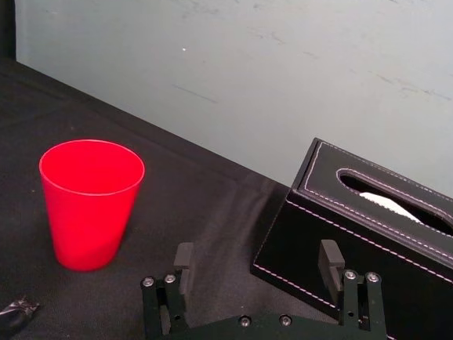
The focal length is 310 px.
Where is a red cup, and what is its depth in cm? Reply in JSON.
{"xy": [90, 201], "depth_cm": 18.1}
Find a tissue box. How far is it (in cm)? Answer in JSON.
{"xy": [379, 238], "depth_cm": 21.9}
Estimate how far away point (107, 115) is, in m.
0.426
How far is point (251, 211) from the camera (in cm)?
34.7
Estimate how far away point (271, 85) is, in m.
0.660
